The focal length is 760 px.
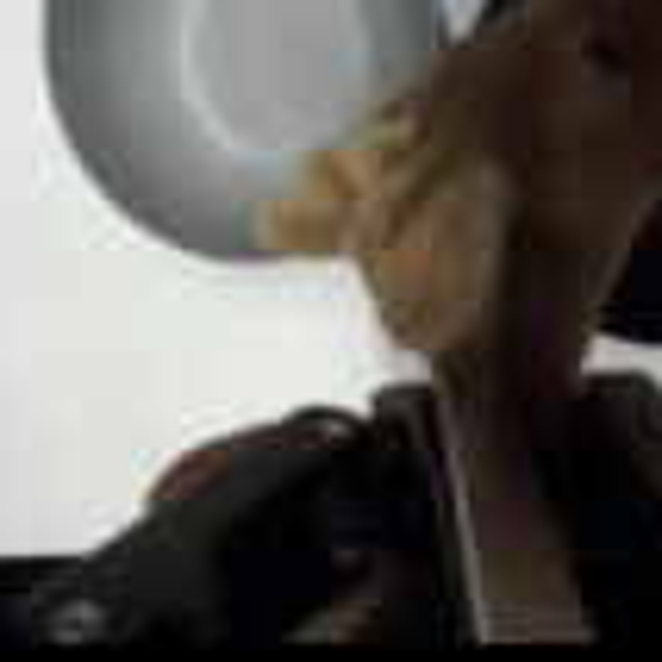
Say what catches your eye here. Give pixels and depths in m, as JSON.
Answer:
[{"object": "deer", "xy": [602, 128], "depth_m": 0.111}]

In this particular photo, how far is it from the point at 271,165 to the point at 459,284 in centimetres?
27.3

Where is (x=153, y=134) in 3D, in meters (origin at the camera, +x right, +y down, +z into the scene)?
(-0.087, -0.096, 0.360)

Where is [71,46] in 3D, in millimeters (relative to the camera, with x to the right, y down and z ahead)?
(-116, -127, 327)

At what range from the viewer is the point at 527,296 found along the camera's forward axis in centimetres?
11.6

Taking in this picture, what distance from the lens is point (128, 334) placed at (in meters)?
0.44

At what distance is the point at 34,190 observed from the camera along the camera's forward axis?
0.42 meters

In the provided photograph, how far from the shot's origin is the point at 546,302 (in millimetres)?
116

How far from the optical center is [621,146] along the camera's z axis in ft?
0.36

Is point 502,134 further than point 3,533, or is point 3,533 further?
point 3,533

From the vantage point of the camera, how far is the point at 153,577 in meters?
0.09

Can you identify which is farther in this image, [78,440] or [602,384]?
[78,440]

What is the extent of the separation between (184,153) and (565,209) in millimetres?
284

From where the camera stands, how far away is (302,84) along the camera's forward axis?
13.95 inches

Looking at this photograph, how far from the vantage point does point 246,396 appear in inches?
17.01

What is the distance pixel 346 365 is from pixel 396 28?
176 mm

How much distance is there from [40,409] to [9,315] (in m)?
0.06

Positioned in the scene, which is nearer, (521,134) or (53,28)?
(521,134)
